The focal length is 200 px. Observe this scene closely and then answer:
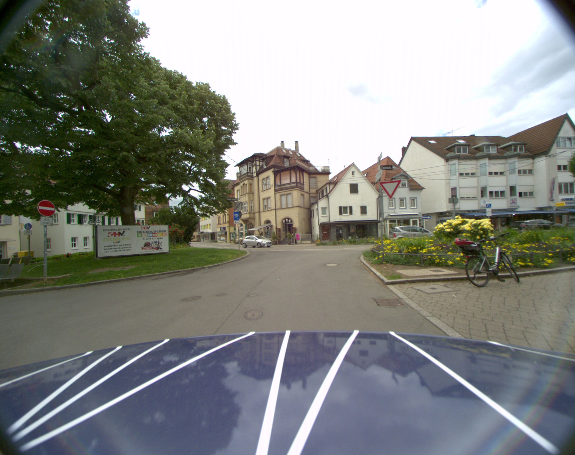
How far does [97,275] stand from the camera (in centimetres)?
841

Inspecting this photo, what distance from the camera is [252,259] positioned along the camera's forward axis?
1218 centimetres

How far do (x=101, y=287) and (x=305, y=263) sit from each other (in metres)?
7.84

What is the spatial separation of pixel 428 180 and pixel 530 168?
12.5m

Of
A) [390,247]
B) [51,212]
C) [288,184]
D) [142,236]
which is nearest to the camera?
[51,212]

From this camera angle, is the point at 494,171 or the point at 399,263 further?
the point at 494,171

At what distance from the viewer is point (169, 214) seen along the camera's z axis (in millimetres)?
26868

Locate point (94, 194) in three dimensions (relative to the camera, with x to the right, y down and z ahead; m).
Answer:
(-13.76, -2.50, 14.29)

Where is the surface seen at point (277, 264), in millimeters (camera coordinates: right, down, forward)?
(-546, 1675, 9842)

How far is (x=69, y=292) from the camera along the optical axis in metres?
6.71

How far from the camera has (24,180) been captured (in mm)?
8312

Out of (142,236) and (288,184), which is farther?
(288,184)

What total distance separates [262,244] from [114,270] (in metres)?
14.3

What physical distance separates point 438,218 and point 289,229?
2131 cm

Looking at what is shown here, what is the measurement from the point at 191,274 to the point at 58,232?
2382 cm

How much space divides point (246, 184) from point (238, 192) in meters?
6.93

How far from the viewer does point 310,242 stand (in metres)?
27.3

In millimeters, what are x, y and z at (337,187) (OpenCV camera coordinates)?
(6264, -5443, 25937)

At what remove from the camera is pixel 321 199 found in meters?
26.0

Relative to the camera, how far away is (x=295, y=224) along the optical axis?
93.4ft

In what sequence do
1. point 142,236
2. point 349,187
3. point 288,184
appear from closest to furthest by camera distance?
point 142,236
point 349,187
point 288,184

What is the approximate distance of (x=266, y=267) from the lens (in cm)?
924

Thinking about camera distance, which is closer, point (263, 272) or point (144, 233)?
point (263, 272)
